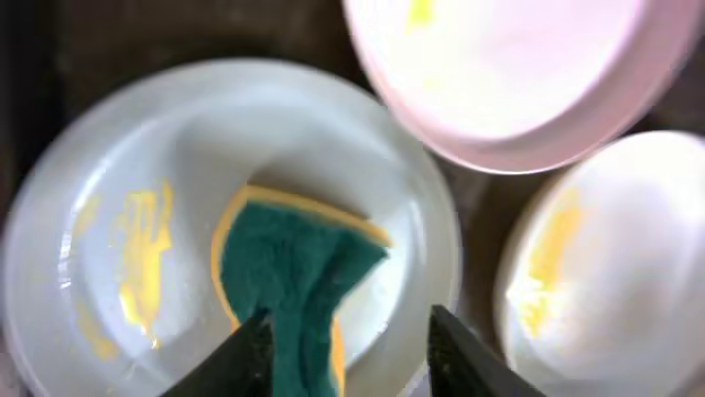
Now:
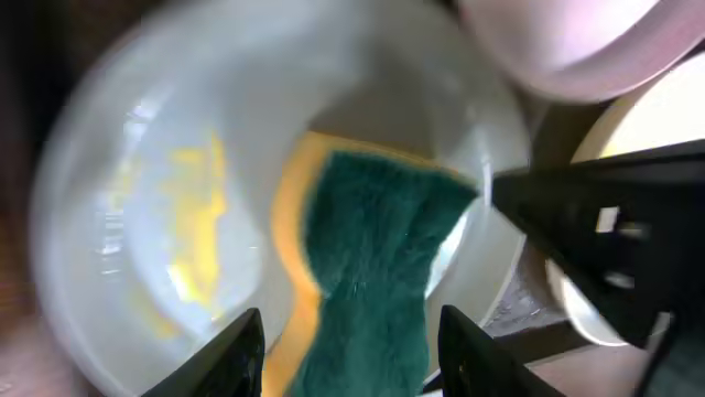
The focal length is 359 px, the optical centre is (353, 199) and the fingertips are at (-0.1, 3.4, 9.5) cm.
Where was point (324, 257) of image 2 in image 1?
[236, 292]
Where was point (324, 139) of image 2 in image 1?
[251, 190]
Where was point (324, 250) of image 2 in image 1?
[235, 286]
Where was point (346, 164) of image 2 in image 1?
[257, 212]
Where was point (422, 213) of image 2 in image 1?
[333, 268]
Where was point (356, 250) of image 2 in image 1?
[266, 290]
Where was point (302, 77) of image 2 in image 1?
[246, 139]
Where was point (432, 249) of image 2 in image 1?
[337, 297]
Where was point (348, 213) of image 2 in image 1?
[257, 255]
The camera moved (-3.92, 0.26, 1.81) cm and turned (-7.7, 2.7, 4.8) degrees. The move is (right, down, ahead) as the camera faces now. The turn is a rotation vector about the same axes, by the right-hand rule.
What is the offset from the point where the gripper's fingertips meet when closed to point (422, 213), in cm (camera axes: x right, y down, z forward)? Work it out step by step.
Match in image 1: (333, 268)
Lens distortion: small
Without the rotation = (333, 268) rotated by (7.7, -2.7, -4.8) degrees = (320, 221)
Parallax in x = 320 - 422 = -102 px
Pixels from centre = 320 - 353 = -33 px
Depth = (focal length * move right - pixels from centre * move ahead) / parallax = (359 * (-3.92) - (-33) * 1.81) / (-102) = (-1407.28 - (-59.73)) / (-102) = -1347.55 / (-102) = 13.2 cm
Right of the camera = (x - centre x) * depth / focal length = (422 - 353) * 13.2 / 359 = 2.5 cm
Down from the camera = (y - centre y) * depth / focal length = (213 - 199) * 13.2 / 359 = 0.5 cm
From the fingertips = (right, down, depth) - fingertips = (2.5, 0.5, 13.2) - (-0.1, 3.4, 9.5) = (2.6, -2.9, 3.7) cm
If I closed now, would that point be between the fingertips? no
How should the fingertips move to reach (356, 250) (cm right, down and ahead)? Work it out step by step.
Match in image 1: (266, 290)
Lens distortion: small
Without the rotation = (266, 290) rotated by (7.7, -2.7, -4.8) degrees = (256, 248)
Parallax in x = 256 - 356 = -100 px
Pixels from centre = 256 - 353 = -97 px
Depth = (focal length * move right - pixels from centre * move ahead) / parallax = (359 * (-3.92) - (-97) * 1.81) / (-100) = (-1407.28 - (-175.57)) / (-100) = -1231.71 / (-100) = 12.3 cm
Right of the camera = (x - centre x) * depth / focal length = (356 - 353) * 12.3 / 359 = 0.1 cm
Down from the camera = (y - centre y) * depth / focal length = (250 - 199) * 12.3 / 359 = 1.7 cm
From the fingertips = (right, down, depth) - fingertips = (0.1, 1.7, 12.3) - (-0.1, 3.4, 9.5) = (0.2, -1.7, 2.8) cm
If I closed now, would that point be between the fingertips? no
